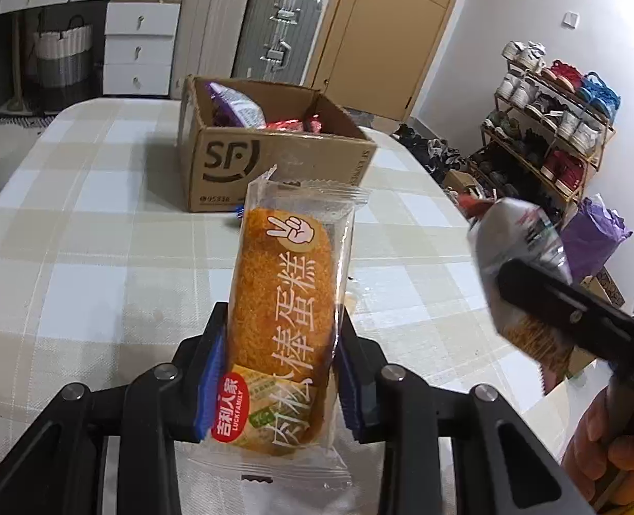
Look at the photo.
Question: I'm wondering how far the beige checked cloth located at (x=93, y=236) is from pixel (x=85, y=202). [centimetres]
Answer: 5.8 centimetres

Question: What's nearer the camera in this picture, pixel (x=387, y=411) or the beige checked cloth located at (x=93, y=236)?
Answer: pixel (x=387, y=411)

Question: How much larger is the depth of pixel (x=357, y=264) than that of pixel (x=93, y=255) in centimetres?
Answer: 10.9 centimetres

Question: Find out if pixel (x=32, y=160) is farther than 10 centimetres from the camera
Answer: yes

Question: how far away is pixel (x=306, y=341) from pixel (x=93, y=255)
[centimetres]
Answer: 24.8 centimetres

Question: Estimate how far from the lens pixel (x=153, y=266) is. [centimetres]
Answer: 26.3 centimetres

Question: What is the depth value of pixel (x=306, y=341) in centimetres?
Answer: 10.5 centimetres

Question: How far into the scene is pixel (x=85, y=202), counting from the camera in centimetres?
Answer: 28.0 centimetres

